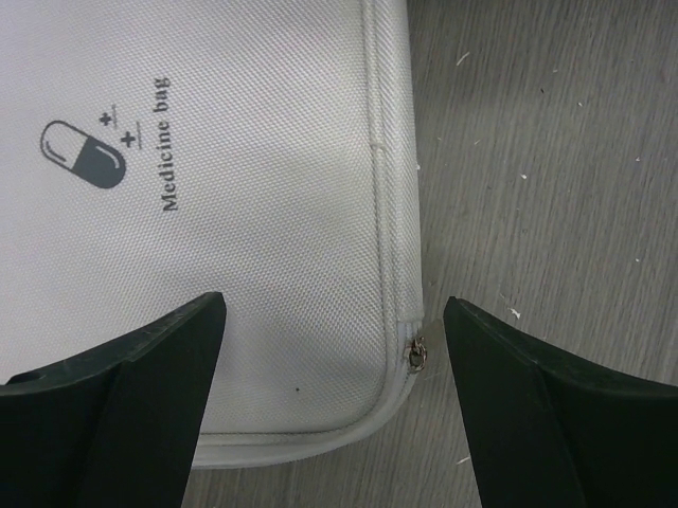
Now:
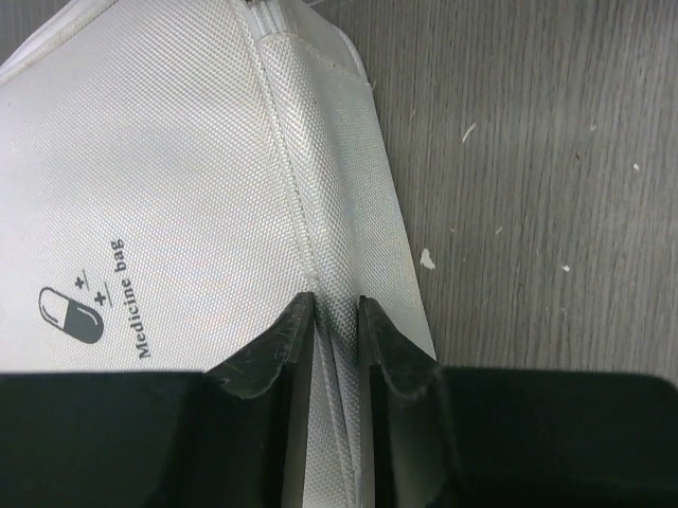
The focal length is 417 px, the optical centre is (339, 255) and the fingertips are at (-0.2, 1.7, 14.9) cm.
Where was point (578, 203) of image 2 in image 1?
[538, 127]
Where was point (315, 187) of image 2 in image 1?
[393, 41]
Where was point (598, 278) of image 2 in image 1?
[545, 186]
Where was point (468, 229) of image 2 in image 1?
[452, 138]
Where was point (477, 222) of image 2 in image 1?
[460, 134]
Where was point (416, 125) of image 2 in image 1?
[420, 45]
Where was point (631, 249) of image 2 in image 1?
[570, 165]
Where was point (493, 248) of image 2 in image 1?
[470, 156]
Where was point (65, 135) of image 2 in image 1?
out of view
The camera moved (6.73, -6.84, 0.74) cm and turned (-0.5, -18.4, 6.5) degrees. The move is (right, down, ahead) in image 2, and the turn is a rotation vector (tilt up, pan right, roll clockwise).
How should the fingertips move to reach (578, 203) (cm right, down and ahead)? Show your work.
Match in image 1: (538, 127)
Lens distortion: small
Without the rotation = (538, 127) rotated by (0.5, 18.4, -6.5) degrees = (719, 55)
Parallax in y = 55 − 203 = -148 px
Pixels from centre = 55 − 255 = -200 px
Depth = (focal length × move down − pixels from centre × move ahead) / parallax = (417 × (-6.84) − (-200) × 0.74) / (-148) = (-2852.28 − (-148)) / (-148) = -2704.28 / (-148) = 18.3 cm
Right of the camera ≈ 10.7 cm
Down from the camera ≈ -2.3 cm
From the fingertips = (right, down, depth) − fingertips = (10.7, -2.3, 18.3) − (-0.2, 1.7, 14.9) = (10.9, -4.0, 3.4) cm
If I closed now, would that point be between the fingertips? no
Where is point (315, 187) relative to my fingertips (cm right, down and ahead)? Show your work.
Match in image 1: (393, 41)
Lens distortion: small
Without the rotation = (393, 41) rotated by (0.5, 18.4, -6.5) degrees = (512, 3)
Parallax in x = 512 − 315 = 197 px
Pixels from centre = 512 − 339 = 173 px
Depth = (focal length × move right − pixels from centre × move ahead) / parallax = (417 × 6.73 − 173 × 0.74) / 197 = (2806.41 − 128.02) / 197 = 2678.39 / 197 = 13.6 cm
Right of the camera = (x − centre x) × depth / focal length = (315 − 339) × 13.6 / 417 = -0.8 cm
Down from the camera = (y − centre y) × depth / focal length = (187 − 255) × 13.6 / 417 = -2.2 cm
From the fingertips = (right, down, depth) − fingertips = (-0.8, -2.2, 13.6) − (-0.2, 1.7, 14.9) = (-0.6, -3.9, -1.3) cm
If I closed now, would that point be between the fingertips? no
